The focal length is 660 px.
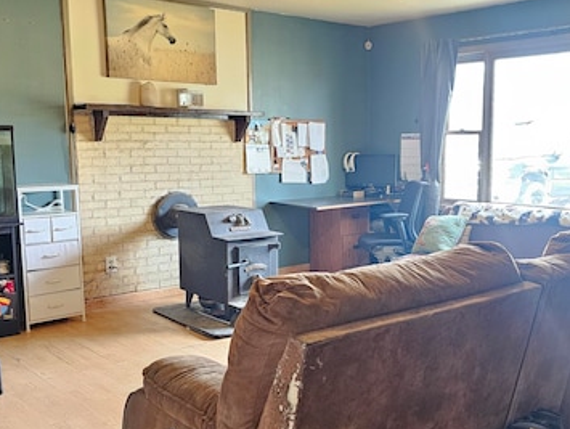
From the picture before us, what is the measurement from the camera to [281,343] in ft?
5.03

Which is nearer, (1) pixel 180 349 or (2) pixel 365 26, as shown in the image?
(1) pixel 180 349

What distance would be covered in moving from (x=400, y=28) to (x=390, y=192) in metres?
1.59

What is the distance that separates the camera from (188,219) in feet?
16.3

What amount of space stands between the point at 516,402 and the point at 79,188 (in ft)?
12.8

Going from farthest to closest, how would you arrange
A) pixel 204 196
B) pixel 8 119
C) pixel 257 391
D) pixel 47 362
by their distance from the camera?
pixel 204 196
pixel 8 119
pixel 47 362
pixel 257 391

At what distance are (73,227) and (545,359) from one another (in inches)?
145

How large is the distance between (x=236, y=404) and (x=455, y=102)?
4.85m

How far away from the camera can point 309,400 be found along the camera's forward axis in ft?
4.95

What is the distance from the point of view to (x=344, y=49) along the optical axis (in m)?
6.59

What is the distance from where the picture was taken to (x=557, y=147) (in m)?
5.12

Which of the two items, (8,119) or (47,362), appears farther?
(8,119)

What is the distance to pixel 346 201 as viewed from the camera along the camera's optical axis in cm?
603

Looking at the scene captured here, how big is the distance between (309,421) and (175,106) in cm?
428

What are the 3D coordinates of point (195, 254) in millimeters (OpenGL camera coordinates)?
(-642, -296, -4970)

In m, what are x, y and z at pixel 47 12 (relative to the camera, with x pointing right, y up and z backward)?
(-1.64, 1.42, -4.96)

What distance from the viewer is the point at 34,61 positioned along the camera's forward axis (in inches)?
194

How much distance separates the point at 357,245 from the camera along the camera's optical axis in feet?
19.2

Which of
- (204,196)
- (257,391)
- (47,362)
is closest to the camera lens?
(257,391)

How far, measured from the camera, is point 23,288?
4.74m

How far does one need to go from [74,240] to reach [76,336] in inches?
27.7

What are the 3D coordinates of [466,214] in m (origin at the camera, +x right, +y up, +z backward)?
(1.48, 0.00, -5.26)

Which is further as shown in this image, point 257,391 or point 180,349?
point 180,349
